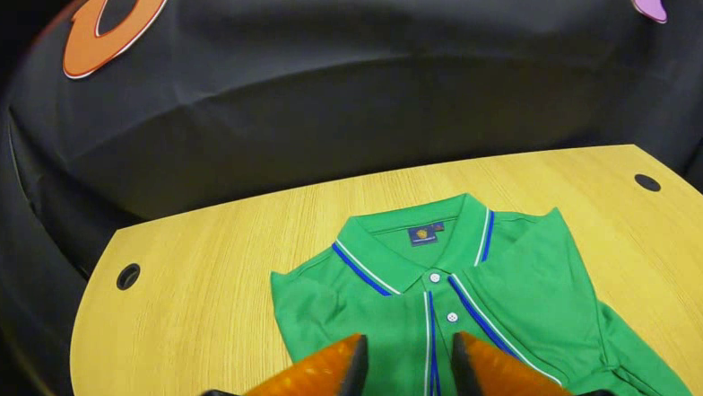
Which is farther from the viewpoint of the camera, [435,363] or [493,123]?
[493,123]

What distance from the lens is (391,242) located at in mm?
282

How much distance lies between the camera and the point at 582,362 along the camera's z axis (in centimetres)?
11.5

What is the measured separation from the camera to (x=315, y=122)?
1.211 feet

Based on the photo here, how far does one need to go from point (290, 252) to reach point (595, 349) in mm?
302

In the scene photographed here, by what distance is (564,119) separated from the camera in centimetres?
35.3

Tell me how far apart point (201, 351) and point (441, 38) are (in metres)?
0.462

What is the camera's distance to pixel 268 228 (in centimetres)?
34.7

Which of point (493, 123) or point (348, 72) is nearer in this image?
point (348, 72)

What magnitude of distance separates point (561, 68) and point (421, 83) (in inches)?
8.52

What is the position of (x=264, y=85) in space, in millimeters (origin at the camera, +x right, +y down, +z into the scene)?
(-119, -162, 333)

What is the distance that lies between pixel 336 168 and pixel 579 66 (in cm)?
41.1

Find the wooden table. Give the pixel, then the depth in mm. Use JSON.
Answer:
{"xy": [203, 318], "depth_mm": 238}

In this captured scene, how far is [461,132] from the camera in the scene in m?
0.381

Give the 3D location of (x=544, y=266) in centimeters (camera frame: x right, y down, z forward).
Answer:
(16.3, 6.5, 19.8)

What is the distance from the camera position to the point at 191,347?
0.207 metres

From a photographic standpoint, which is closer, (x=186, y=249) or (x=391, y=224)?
(x=391, y=224)

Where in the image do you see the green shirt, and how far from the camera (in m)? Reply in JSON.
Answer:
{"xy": [526, 301], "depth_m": 0.176}

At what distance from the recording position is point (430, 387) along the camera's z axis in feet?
0.461
